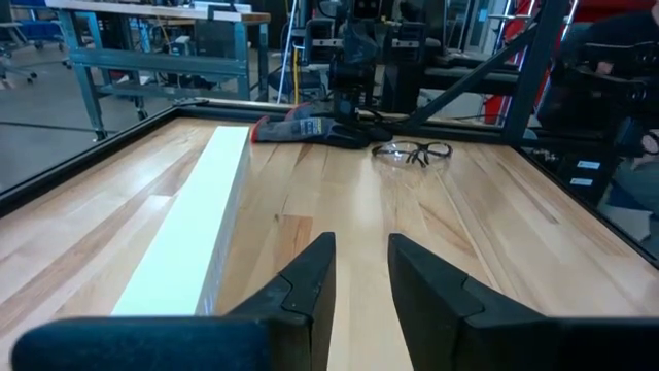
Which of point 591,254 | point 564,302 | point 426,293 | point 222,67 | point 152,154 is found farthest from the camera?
point 222,67

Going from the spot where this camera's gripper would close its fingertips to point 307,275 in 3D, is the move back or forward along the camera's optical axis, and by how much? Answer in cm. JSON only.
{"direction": "back", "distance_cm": 3.6}

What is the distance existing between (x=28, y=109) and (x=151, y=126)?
163.65 inches

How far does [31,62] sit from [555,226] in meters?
6.517

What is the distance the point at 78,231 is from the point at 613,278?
1.880 feet

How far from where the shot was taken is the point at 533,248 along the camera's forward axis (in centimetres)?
38.1

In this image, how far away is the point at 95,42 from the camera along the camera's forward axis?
2.635m

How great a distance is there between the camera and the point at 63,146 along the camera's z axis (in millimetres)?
2811

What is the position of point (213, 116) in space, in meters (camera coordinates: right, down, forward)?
(-0.264, -0.160, 0.740)

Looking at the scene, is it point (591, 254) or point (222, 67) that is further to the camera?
point (222, 67)

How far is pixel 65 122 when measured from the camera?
3.262 metres

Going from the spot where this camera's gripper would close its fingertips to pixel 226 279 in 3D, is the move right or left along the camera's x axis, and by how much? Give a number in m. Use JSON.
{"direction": "left", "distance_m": 0.110}

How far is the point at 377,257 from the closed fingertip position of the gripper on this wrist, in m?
0.251

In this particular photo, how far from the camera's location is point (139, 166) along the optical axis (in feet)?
1.669

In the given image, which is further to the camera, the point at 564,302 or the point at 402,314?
the point at 564,302

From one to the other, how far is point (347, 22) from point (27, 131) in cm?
387.9

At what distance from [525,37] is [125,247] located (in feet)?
2.523

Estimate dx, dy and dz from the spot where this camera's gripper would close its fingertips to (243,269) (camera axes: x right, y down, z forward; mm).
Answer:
(-96, 59, 214)

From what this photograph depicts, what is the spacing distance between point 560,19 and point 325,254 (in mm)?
775

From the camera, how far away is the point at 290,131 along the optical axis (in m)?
0.621

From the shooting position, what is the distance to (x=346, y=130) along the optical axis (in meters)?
0.639

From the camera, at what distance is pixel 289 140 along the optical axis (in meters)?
0.630

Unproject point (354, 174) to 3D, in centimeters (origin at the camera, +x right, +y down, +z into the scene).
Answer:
(3.5, -2.3, 52.6)

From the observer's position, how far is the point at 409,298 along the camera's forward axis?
0.085m

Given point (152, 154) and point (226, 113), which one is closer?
point (152, 154)

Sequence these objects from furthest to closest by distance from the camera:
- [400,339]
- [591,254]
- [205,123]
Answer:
[205,123] → [591,254] → [400,339]

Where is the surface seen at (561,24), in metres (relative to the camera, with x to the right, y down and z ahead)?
(0.439, -0.316, 0.632)
